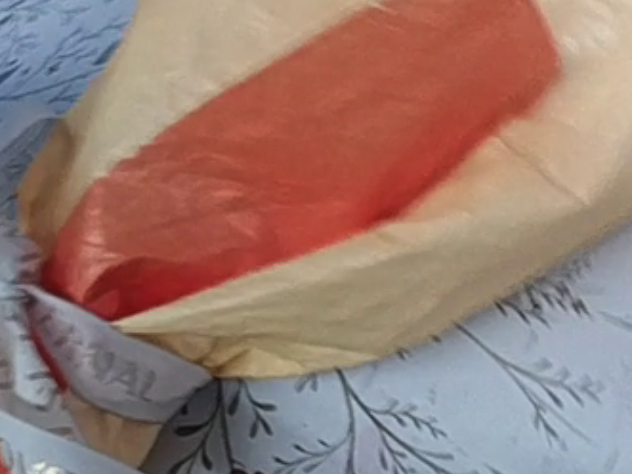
What does the orange inner sheet at (314,150) measure across?

4.5 cm

what depth is the orange inner sheet at (314,150) at

15.2 cm

